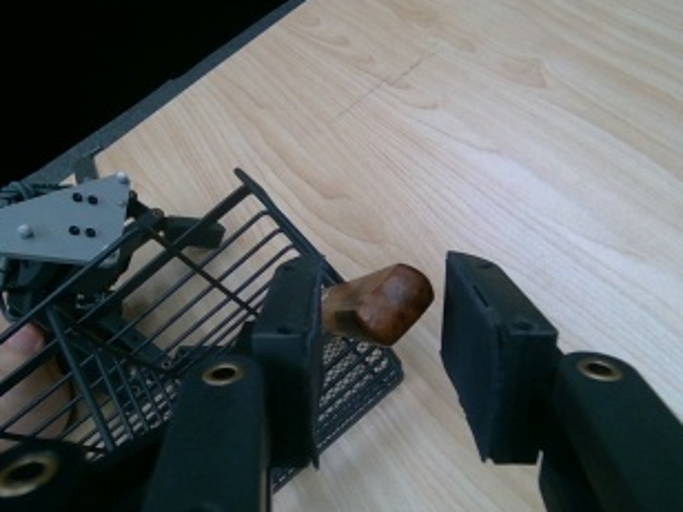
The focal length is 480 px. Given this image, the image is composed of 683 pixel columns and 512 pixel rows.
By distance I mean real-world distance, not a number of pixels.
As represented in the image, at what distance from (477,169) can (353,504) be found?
0.719ft

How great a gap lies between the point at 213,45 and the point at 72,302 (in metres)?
1.210

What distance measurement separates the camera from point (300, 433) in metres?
0.075

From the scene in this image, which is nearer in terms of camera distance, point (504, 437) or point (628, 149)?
point (504, 437)

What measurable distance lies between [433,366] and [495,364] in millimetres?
205

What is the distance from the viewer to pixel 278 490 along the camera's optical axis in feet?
0.869

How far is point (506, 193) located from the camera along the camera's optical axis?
1.013 feet

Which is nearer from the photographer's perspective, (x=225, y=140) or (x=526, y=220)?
(x=526, y=220)

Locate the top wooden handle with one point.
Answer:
(380, 304)

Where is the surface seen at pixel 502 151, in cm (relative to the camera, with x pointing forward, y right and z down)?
(32.4, 10.8, -7.0)

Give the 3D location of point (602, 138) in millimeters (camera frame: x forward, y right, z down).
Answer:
(306, 167, -75)

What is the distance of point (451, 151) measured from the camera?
0.336 m

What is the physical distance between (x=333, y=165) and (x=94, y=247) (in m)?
0.182

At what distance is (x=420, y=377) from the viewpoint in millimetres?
272

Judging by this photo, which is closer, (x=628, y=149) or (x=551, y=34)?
(x=628, y=149)

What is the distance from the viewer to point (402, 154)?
348mm

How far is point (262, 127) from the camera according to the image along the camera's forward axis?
15.89 inches

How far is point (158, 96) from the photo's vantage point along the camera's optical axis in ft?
4.336
